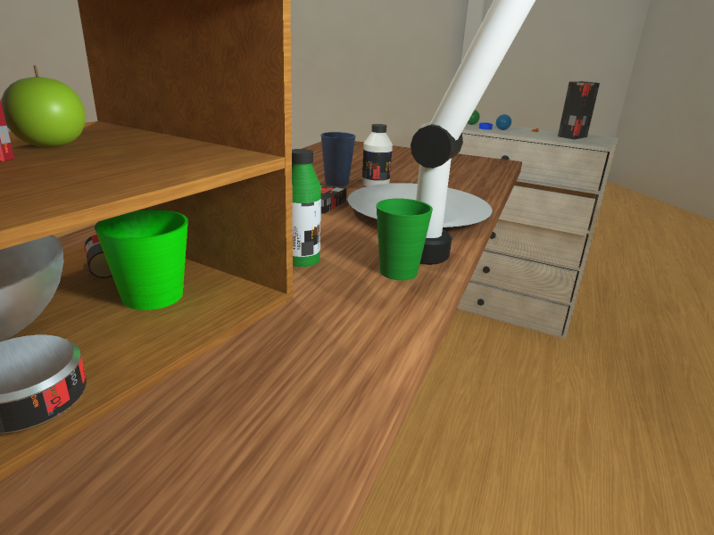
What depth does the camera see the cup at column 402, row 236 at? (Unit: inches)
24.0 inches
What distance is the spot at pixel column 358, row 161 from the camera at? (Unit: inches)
48.7 inches
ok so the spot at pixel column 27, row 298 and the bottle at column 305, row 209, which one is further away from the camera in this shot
the bottle at column 305, row 209
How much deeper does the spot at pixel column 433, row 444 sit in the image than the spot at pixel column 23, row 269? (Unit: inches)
34.4 inches
